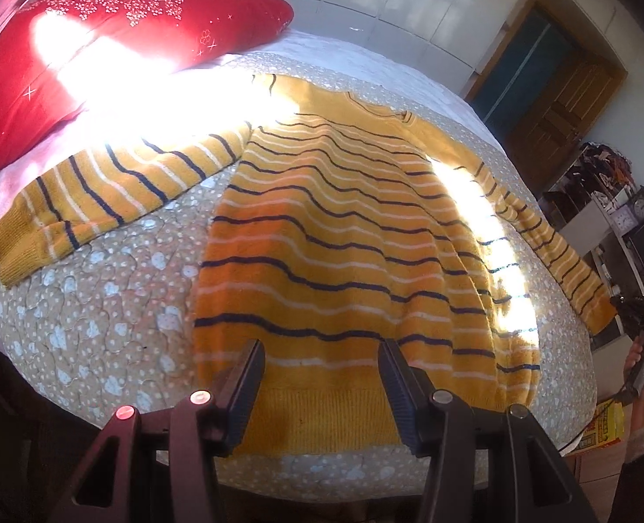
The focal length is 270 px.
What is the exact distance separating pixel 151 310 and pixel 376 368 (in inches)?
5.99

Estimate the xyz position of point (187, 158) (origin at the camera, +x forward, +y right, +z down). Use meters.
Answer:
(0.213, -0.124, -0.097)

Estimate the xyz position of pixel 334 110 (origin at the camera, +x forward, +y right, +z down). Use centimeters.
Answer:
(40.5, 2.1, -25.6)

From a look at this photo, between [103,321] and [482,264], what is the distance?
0.353m

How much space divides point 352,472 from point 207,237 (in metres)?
0.203

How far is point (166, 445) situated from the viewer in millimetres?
57

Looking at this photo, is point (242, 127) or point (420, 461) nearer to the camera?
point (420, 461)

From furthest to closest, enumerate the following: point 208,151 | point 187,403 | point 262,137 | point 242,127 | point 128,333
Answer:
point 262,137 > point 242,127 > point 208,151 > point 128,333 > point 187,403

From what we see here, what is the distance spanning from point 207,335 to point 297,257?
85 millimetres

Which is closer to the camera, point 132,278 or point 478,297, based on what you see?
point 132,278

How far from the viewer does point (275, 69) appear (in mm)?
453

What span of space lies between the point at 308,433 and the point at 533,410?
10.70 inches

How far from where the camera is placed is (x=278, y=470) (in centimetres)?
12.8

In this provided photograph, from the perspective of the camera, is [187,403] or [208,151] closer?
[187,403]

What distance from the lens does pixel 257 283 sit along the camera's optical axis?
6.30 inches

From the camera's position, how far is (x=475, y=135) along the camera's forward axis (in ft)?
2.132

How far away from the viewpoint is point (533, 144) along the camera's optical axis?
6.478 feet

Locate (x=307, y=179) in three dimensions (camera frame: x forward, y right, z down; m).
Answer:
(0.239, -0.013, -0.075)

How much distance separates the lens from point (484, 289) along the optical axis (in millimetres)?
246

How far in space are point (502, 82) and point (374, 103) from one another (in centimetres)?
303.1

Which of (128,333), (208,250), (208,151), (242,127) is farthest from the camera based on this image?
(242,127)

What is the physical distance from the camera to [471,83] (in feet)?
6.421

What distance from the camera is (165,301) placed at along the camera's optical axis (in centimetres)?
15.5
